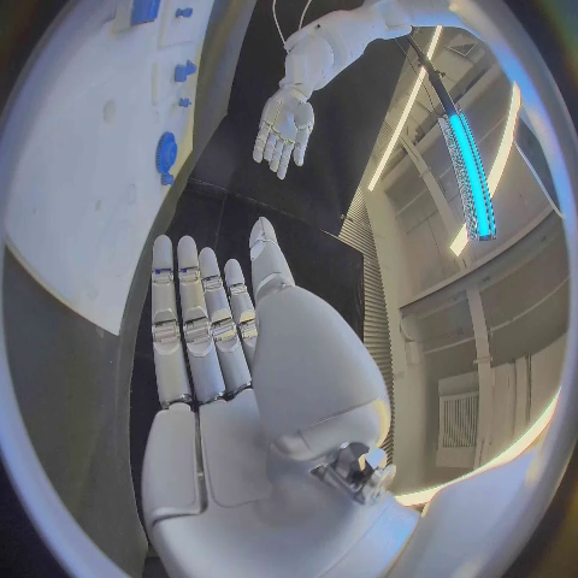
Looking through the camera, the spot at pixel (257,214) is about 0.86 metres away.
